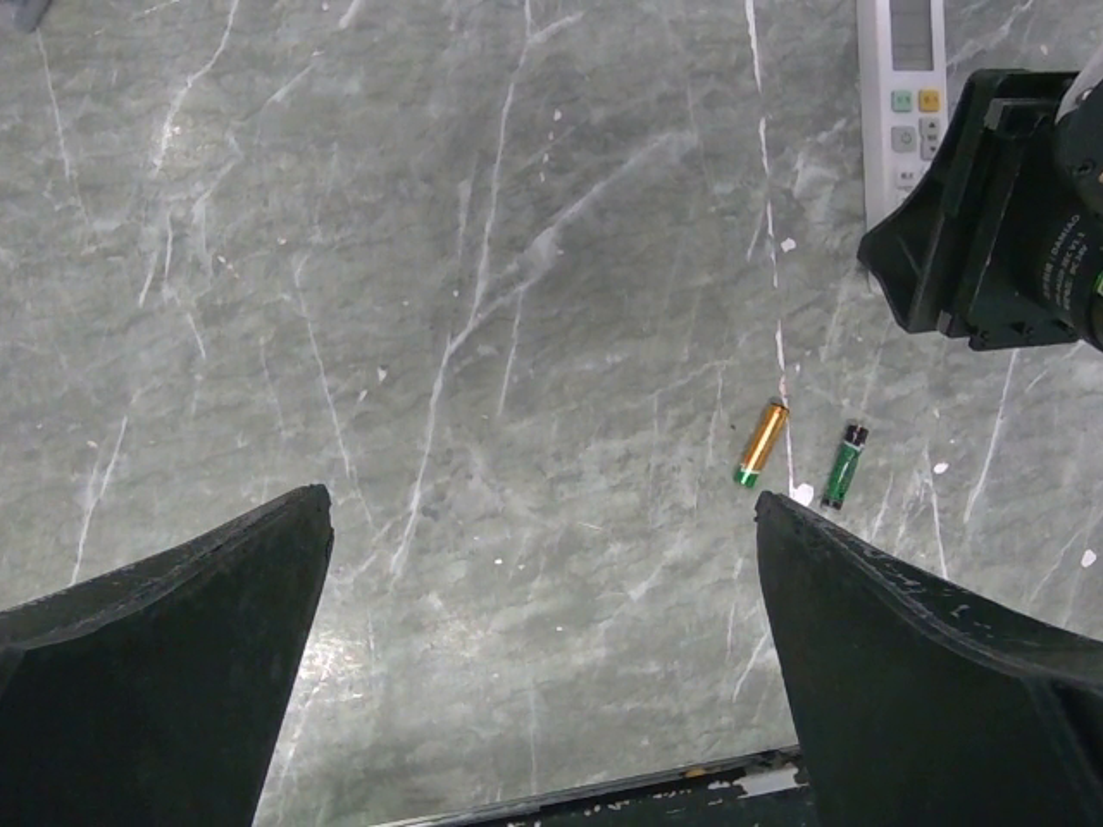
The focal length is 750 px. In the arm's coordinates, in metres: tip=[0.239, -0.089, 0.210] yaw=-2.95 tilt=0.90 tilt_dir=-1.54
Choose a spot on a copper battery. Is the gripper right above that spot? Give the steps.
Copper battery: at (772, 421)
Going straight down, the gripper lands at: (476, 454)
Gap right in the picture ≈ 0.142 m
Gap up in the picture ≈ 0.016 m
Picture right, in the arm's axes = (cos(yaw), sin(yaw)) = (cos(-2.95), sin(-2.95)) = (-0.982, -0.190)
Picture up, in the arm's axes = (-sin(yaw), cos(yaw)) = (0.190, -0.982)
Move = gap right * picture right + gap up * picture up = 0.142 * (-0.982, -0.190) + 0.016 * (0.190, -0.982) = (-0.136, -0.043) m
Goal = tip + move = (0.239, -0.089) + (-0.136, -0.043) = (0.103, -0.132) m
Distance to move = sqrt((-0.136)^2 + (-0.043)^2) = 0.143 m
Lined up (within 0.02 m)? 0.143 >= 0.02, so no
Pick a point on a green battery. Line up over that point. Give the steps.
Green battery: at (853, 440)
Going straight down, the gripper lands at: (476, 454)
Gap right in the picture ≈ 0.186 m
Gap up in the picture ≈ 0.007 m
Picture right, in the arm's axes = (cos(yaw), sin(yaw)) = (cos(-2.95), sin(-2.95)) = (-0.982, -0.190)
Picture up, in the arm's axes = (-sin(yaw), cos(yaw)) = (0.190, -0.982)
Move = gap right * picture right + gap up * picture up = 0.186 * (-0.982, -0.190) + 0.007 * (0.190, -0.982) = (-0.181, -0.042) m
Goal = tip + move = (0.239, -0.089) + (-0.181, -0.042) = (0.058, -0.131) m
Distance to move = sqrt((-0.181)^2 + (-0.042)^2) = 0.186 m
Lined up before moving (within 0.02 m)? 0.186 >= 0.02, so no
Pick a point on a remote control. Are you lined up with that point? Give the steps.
Remote control: at (890, 145)
Going straight down, the gripper lands at: (476, 454)
Gap right in the picture ≈ 0.193 m
Gap up in the picture ≈ 0.148 m
Picture right, in the arm's axes = (cos(yaw), sin(yaw)) = (cos(-2.95), sin(-2.95)) = (-0.982, -0.190)
Picture up, in the arm's axes = (-sin(yaw), cos(yaw)) = (0.190, -0.982)
Move = gap right * picture right + gap up * picture up = 0.193 * (-0.982, -0.190) + 0.148 * (0.190, -0.982) = (-0.161, -0.182) m
Goal = tip + move = (0.239, -0.089) + (-0.161, -0.182) = (0.078, -0.271) m
Distance to move = sqrt((-0.161)^2 + (-0.182)^2) = 0.243 m
Lined up (within 0.02 m)? 0.243 >= 0.02, so no
